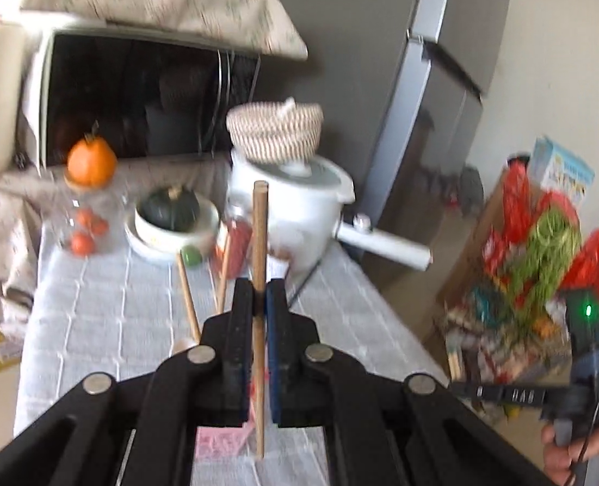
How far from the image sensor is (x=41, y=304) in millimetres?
366

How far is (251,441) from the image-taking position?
1.082 ft

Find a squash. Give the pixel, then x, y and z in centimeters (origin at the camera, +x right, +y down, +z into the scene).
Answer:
(171,211), at (-20.7, -5.0, 51.5)

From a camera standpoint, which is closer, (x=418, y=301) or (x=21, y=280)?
(x=21, y=280)

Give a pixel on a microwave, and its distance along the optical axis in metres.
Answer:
(148, 102), 0.525 metres

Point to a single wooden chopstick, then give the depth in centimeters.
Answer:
(260, 238), 13.0 centimeters

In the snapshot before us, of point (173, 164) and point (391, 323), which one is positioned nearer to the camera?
point (391, 323)

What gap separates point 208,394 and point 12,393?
2.422 feet

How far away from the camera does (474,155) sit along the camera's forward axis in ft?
8.296

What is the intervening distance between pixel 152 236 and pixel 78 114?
0.244 m

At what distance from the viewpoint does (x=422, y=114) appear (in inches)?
26.33

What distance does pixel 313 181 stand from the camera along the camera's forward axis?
58.1 centimetres

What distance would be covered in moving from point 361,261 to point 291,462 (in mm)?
564

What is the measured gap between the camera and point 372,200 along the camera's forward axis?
0.759m

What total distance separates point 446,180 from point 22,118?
4.227ft

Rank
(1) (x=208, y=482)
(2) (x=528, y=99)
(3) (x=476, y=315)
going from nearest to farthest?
(1) (x=208, y=482)
(3) (x=476, y=315)
(2) (x=528, y=99)

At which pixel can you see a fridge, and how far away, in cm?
[409, 42], 59.7 cm

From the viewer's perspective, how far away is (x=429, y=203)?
1.111 meters

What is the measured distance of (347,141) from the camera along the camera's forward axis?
0.759 metres

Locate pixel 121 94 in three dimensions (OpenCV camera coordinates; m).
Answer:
(-0.303, -0.250, 0.473)

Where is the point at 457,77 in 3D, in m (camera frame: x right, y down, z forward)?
(0.452, -0.436, 0.770)
